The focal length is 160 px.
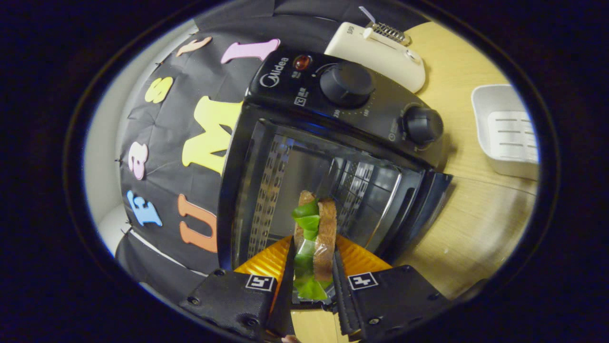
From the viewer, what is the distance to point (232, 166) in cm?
9.0

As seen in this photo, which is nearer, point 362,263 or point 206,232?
point 362,263

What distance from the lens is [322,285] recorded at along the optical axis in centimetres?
9.7

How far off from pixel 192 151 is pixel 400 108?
2.260ft

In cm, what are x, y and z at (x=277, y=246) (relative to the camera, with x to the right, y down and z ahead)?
(-2.4, 6.9, 11.5)

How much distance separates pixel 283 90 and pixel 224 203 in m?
0.091

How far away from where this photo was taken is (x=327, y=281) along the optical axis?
0.314ft

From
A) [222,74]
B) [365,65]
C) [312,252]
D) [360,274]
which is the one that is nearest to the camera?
[360,274]

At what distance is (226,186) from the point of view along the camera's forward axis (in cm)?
9.3

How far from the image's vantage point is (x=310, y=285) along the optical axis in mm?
95

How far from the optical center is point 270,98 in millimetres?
71

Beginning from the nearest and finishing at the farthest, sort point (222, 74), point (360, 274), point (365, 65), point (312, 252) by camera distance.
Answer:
point (360, 274) → point (312, 252) → point (365, 65) → point (222, 74)

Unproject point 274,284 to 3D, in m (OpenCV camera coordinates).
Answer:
(-0.016, 0.065, 0.059)

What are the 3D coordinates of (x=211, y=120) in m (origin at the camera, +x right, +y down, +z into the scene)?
(-0.372, -0.244, 0.488)

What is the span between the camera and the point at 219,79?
1.460 feet

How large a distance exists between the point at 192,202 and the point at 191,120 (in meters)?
0.409

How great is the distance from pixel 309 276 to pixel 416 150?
0.134 metres

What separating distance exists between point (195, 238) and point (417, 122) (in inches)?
33.35

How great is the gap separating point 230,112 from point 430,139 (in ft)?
1.992

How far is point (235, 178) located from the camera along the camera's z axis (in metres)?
0.093

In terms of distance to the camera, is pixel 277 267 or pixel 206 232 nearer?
pixel 277 267

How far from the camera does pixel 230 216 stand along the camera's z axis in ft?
0.328

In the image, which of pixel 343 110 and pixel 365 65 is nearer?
pixel 343 110
